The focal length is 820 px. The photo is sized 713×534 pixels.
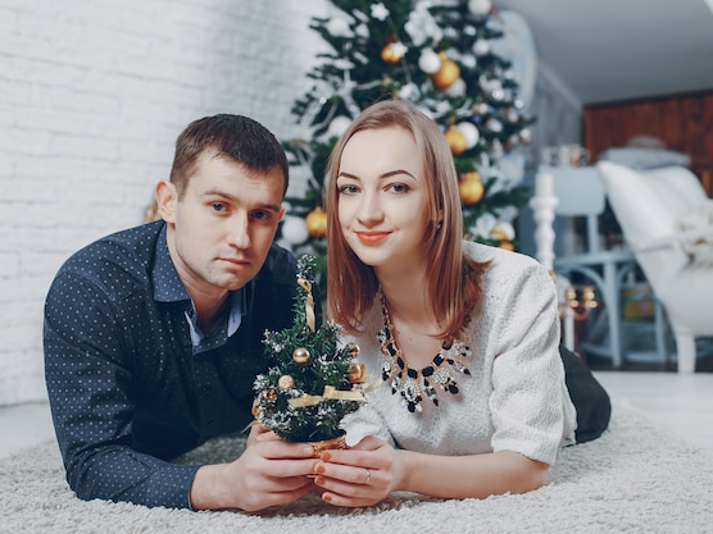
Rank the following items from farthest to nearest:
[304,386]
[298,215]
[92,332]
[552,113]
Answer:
[552,113] > [298,215] > [92,332] > [304,386]

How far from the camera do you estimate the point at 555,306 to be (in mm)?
1511

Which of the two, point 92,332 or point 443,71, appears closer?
point 92,332

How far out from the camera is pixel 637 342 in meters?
4.99

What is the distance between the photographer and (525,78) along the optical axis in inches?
188

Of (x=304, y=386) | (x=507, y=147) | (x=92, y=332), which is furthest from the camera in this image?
(x=507, y=147)

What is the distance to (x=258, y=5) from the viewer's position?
3823 millimetres

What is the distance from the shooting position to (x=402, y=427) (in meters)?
1.57

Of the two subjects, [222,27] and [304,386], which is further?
[222,27]

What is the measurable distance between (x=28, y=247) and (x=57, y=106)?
0.54m

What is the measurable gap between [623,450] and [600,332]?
124 inches

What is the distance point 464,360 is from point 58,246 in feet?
6.83

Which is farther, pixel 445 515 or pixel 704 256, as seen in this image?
pixel 704 256

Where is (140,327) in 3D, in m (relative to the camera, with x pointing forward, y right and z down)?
(1.53, -0.40, 0.11)

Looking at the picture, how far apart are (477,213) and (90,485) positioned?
7.01 ft

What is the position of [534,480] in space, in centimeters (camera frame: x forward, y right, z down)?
(144, 31, 37)

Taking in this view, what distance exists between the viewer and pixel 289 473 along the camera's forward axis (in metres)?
1.21

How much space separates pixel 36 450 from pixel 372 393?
0.94 m

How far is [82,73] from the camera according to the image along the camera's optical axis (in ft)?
10.3

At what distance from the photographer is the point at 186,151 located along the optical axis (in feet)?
4.98

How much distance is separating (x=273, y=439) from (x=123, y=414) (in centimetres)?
32

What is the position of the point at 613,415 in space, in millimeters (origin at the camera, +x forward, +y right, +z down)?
(2441, 759, 439)

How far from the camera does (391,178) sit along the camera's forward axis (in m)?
1.38
